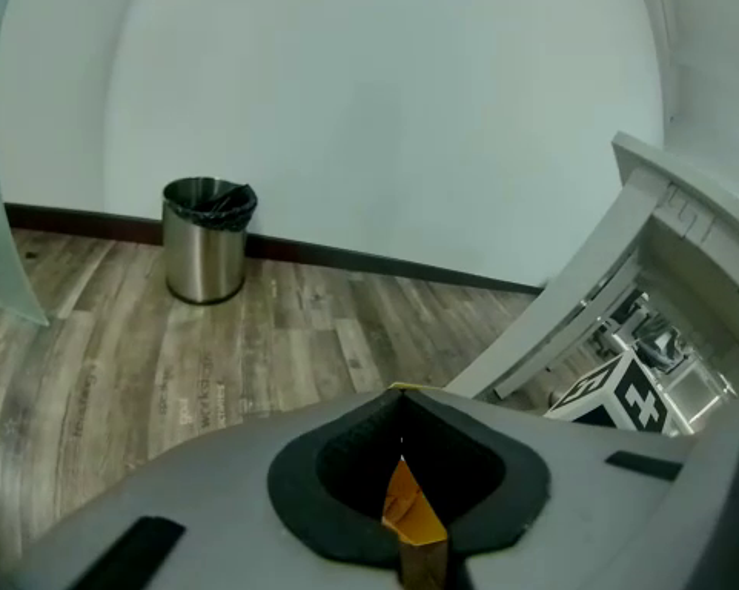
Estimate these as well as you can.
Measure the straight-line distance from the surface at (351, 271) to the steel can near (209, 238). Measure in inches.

24.5 inches

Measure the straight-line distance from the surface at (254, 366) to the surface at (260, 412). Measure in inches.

4.7 inches

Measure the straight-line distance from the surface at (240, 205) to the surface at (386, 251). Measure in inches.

25.1 inches

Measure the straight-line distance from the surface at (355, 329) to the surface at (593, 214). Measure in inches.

93.1 inches

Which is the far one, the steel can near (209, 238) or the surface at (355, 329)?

The surface at (355, 329)

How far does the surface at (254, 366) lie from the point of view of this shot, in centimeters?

55.7 centimeters

